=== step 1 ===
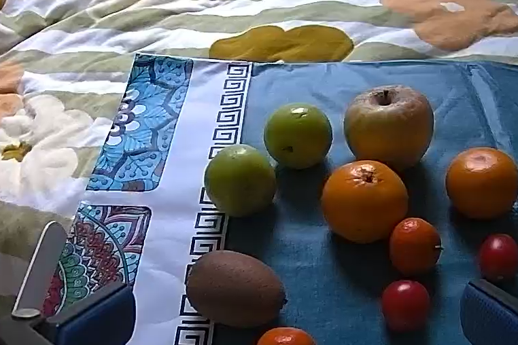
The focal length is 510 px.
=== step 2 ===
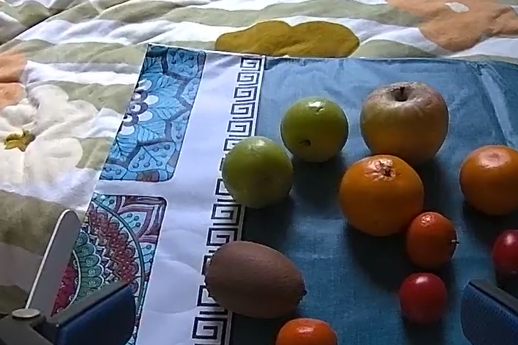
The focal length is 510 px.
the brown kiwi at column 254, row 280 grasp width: 6.4cm
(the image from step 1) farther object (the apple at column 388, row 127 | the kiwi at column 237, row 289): the apple
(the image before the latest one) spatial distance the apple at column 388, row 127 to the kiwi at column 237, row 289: 16.9cm
